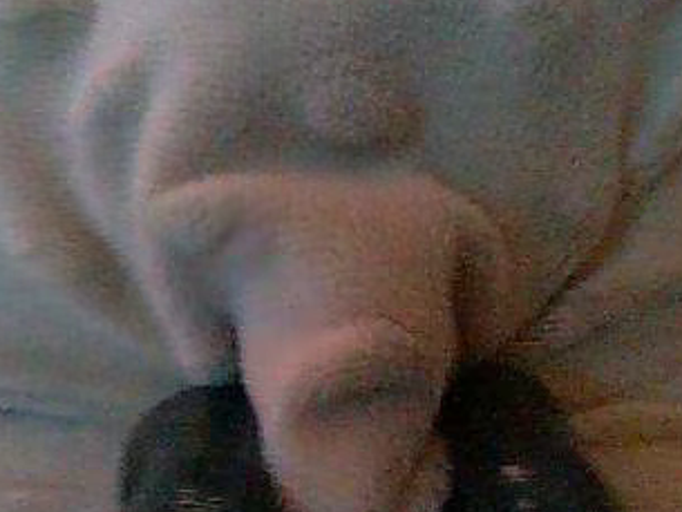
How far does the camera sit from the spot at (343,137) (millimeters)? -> Roughly 85 mm from the viewpoint.
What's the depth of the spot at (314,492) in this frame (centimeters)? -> I'd say 7.2 cm.
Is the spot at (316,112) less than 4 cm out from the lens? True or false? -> False.
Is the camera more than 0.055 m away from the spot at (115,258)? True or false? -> True.
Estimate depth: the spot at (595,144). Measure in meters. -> It's about 0.093 m away.
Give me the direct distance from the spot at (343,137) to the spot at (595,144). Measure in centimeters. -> Somewhere around 2.6 cm.
